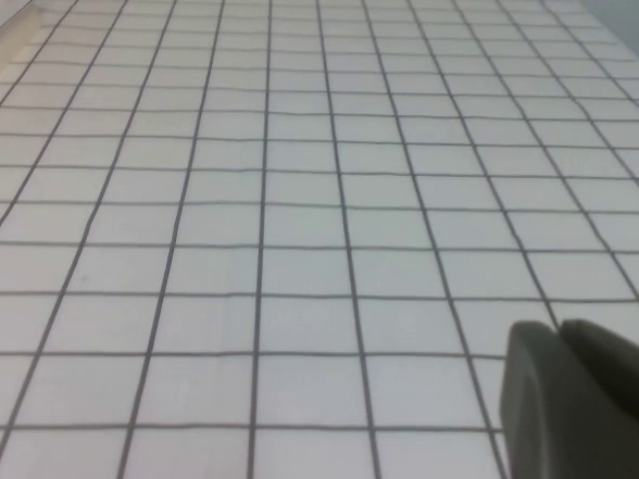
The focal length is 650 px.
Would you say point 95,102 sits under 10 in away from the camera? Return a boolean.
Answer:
false
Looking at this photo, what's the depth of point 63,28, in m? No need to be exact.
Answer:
Point 63,28 sits about 0.59 m away.
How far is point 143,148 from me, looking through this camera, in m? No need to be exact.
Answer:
Depth: 0.43 m.
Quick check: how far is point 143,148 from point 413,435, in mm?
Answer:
It's about 266 mm.
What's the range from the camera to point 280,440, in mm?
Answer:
That's 260 mm.
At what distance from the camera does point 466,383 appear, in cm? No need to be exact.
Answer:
Looks like 29 cm.
